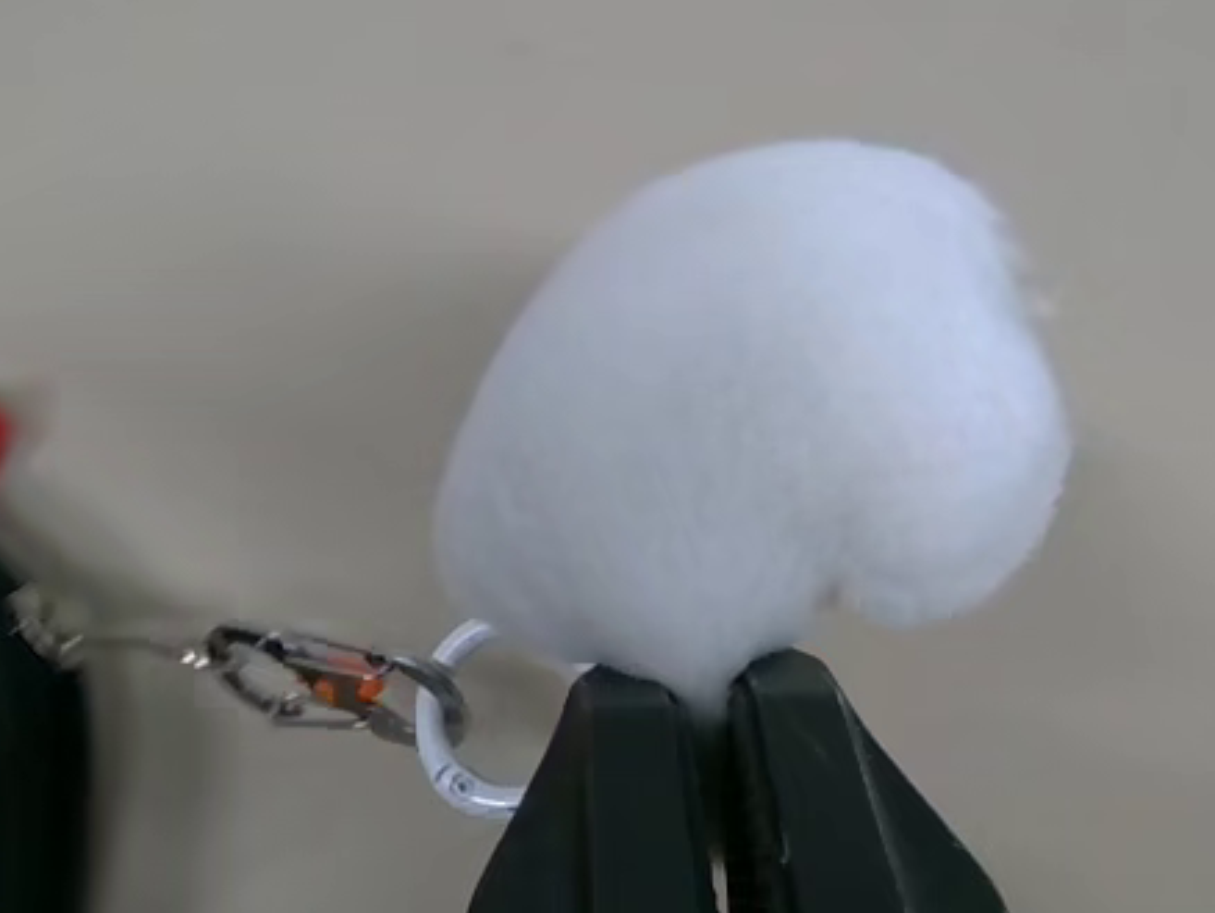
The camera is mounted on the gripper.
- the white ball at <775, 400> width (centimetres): 5.6
